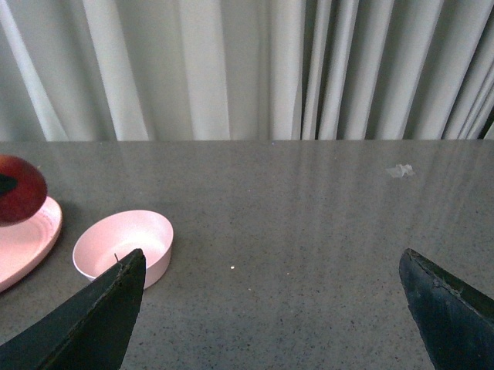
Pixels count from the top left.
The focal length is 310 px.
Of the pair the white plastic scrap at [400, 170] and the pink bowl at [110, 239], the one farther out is the white plastic scrap.
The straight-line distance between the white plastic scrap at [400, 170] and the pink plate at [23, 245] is 654mm.
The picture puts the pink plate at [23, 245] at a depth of 432mm.
